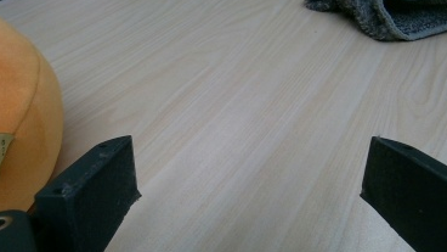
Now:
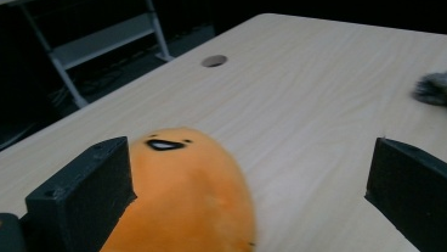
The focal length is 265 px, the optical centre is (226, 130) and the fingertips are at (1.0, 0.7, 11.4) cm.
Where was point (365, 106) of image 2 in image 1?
[253, 16]
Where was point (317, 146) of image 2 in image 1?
[191, 56]
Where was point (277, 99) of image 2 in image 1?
[159, 14]
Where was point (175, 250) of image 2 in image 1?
out of view
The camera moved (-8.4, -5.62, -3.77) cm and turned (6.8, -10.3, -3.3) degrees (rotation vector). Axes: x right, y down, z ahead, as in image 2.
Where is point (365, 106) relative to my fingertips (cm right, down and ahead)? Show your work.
In image 1: (253, 16)
Lens distortion: small
With the camera's turn undone = (253, 16) rotated by (-6.8, 10.3, 3.3) degrees = (306, 51)
Disparity in x = 306 - 365 = -59 px
Pixels from centre = 306 - 226 = 80 px
Depth = (focal length · move right - pixels from centre · move ahead) / disparity = (265 · (-8.4) - 80 · (-3.77)) / (-59) = (-2226 - (-301.6)) / (-59) = -1924.4 / (-59) = 32.6 cm
Right of the camera ≈ 17.2 cm
Down from the camera ≈ -3.0 cm
From the fingertips = (right, down, depth) - fingertips = (17.2, -3.0, 32.6) - (1.0, 0.7, 11.4) = (16.2, -3.7, 21.2) cm
If I closed now, would that point be between the fingertips? no
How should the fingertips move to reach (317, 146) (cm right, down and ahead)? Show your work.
In image 1: (191, 56)
Lens distortion: small
With the camera's turn undone = (191, 56) rotated by (-6.8, 10.3, 3.3) degrees = (242, 89)
Disparity in x = 242 - 317 = -75 px
Pixels from centre = 242 - 226 = 16 px
Depth = (focal length · move right - pixels from centre · move ahead) / disparity = (265 · (-8.4) - 16 · (-3.77)) / (-75) = (-2226 - (-60.32)) / (-75) = -2165.68 / (-75) = 28.9 cm
Right of the camera = (x - centre x) · depth / focal length = (317 - 226) · 28.9 / 265 = 9.9 cm
Down from the camera = (y - centre y) · depth / focal length = (146 - 130) · 28.9 / 265 = 1.7 cm
From the fingertips = (right, down, depth) - fingertips = (9.9, 1.7, 28.9) - (1.0, 0.7, 11.4) = (8.9, 1.0, 17.5) cm
If I closed now, would that point be between the fingertips? no
